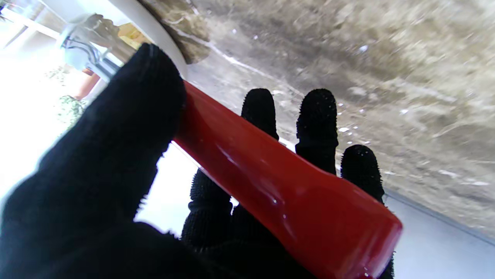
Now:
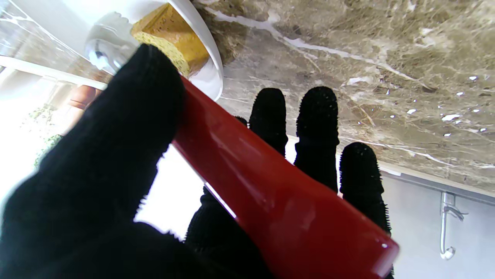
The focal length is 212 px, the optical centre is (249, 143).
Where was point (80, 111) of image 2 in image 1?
[89, 77]
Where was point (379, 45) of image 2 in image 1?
[279, 72]
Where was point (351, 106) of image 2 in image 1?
[283, 110]
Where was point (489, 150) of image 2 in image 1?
[383, 159]
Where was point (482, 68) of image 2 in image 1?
[343, 99]
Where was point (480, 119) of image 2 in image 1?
[363, 134]
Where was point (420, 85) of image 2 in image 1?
hidden
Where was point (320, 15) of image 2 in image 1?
[238, 46]
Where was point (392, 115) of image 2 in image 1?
hidden
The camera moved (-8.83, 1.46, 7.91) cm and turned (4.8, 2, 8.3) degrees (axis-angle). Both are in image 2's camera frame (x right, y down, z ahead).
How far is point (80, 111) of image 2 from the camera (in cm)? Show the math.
In image 1: (89, 77)
Lens distortion: small
Without the rotation = (89, 77) rotated by (-4.8, -2, -8.3) degrees = (73, 119)
Parallax in y = 119 - 111 = 8 px, too small to triangulate
Estimated depth ~ 63.5 cm
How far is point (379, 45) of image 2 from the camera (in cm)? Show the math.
In image 1: (279, 72)
Lens distortion: small
Without the rotation = (279, 72) rotated by (-4.8, -2, -8.3) degrees = (262, 88)
Parallax in x = 262 - 379 = -117 px
Pixels from centre = 262 - 249 = 13 px
Depth = (focal length * move right - pixels from centre * move ahead) / parallax = (212 * (-8.83) - 13 * 7.91) / (-117) = (-1871.96 - 102.83) / (-117) = -1974.79 / (-117) = 16.9 cm
